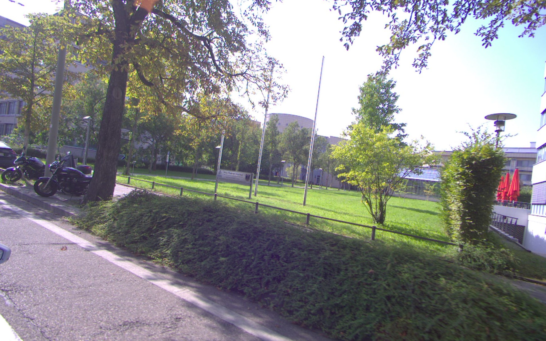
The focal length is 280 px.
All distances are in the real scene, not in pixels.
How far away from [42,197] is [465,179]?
1229 centimetres

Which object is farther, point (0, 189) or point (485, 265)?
point (0, 189)

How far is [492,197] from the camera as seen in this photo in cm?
737

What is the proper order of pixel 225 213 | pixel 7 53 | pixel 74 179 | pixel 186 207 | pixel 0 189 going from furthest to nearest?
pixel 7 53, pixel 0 189, pixel 74 179, pixel 186 207, pixel 225 213

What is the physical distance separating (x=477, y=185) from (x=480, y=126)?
5.64 ft

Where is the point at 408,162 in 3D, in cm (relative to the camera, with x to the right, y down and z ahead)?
(497, -56, 1040)

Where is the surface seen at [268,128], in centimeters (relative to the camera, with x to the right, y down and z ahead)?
(-71, -589, 3465)

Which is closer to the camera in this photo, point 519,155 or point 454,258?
point 454,258

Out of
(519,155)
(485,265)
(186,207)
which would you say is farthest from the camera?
(519,155)

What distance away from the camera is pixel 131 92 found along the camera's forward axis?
10.6m

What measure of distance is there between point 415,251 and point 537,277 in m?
2.47

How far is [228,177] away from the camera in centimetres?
1571

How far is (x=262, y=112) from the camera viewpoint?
40.3ft

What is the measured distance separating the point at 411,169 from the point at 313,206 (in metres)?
5.69

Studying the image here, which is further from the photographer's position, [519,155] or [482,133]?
[519,155]

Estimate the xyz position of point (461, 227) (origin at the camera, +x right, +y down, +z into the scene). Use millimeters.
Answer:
(5004, 1266, 7476)

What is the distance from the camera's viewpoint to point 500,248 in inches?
267

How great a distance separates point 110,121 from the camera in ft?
26.2

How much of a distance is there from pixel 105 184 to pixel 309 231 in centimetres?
603

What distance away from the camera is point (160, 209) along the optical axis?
19.1ft

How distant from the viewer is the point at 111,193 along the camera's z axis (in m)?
8.18

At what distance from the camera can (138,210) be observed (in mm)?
5949

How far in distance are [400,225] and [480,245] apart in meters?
4.84
